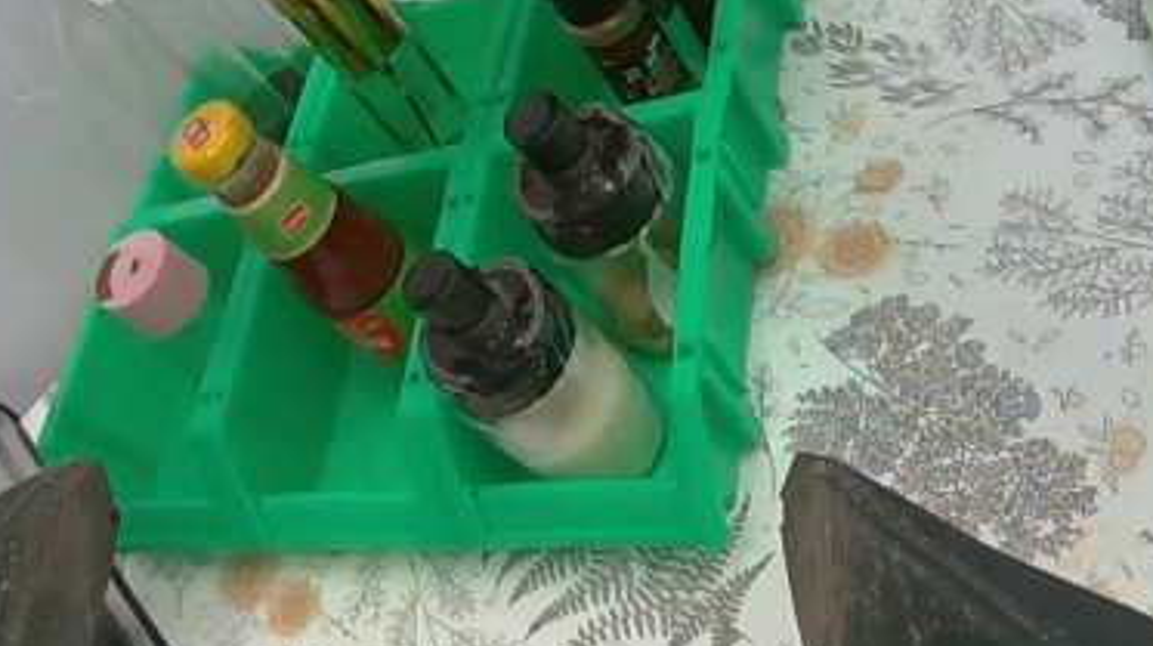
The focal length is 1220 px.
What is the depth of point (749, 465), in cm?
49.6
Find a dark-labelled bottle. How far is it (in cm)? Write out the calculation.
Location: (341, 248)
Edge pixels: (275, 260), (336, 190)
Apparent size = √((336 - 275)² + (260 - 190)²) = 93 px
Actual size ≈ 3.9 cm
Distance from the camera = focal length × actual size / apparent size = 1220 × 3.9 / 93 = 51.2 cm
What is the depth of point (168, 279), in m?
0.596
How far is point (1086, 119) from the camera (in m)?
0.500
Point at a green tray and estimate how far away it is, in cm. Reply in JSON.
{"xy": [258, 434], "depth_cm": 58.0}
